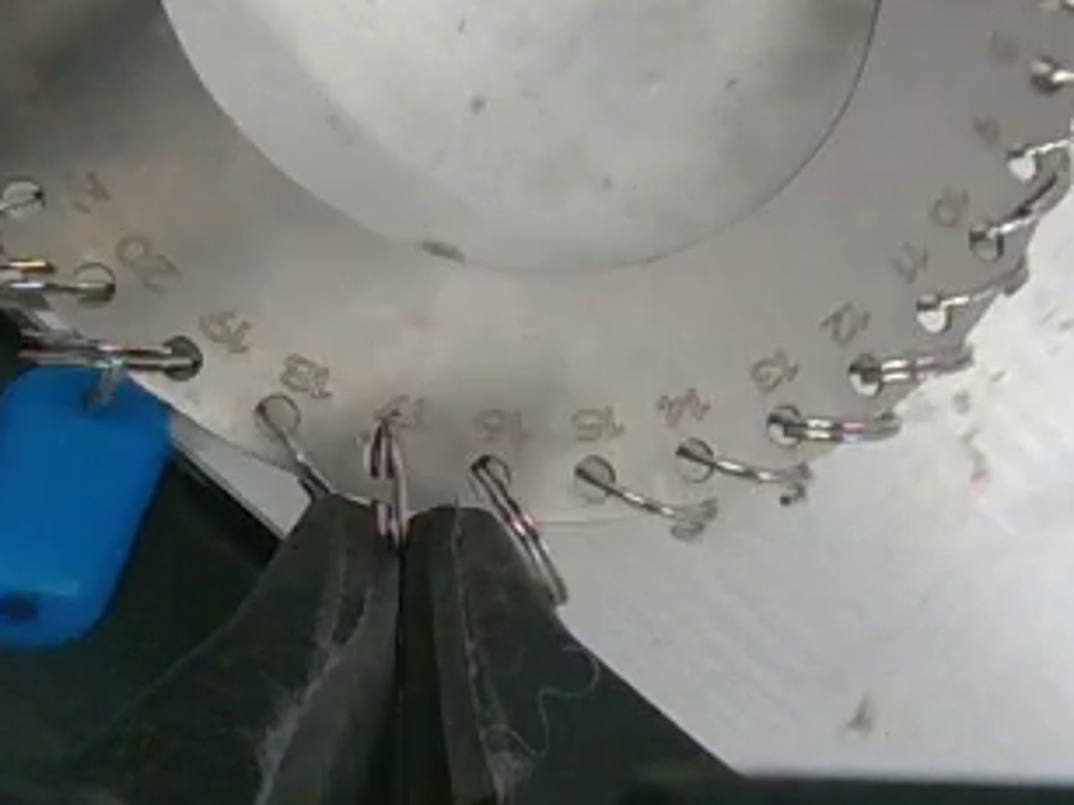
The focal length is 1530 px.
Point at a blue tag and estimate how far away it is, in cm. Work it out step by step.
Location: (71, 460)
Edges: (8, 644), (97, 378)
Apparent size = sqrt((97 - 8)^2 + (644 - 378)^2) = 280 px
True size ≈ 3.8 cm
Distance = focal length * true size / apparent size = 1530 * 3.8 / 280 = 20.8 cm
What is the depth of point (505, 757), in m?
0.081
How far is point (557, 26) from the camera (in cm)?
20.4
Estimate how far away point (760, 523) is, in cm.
22.4
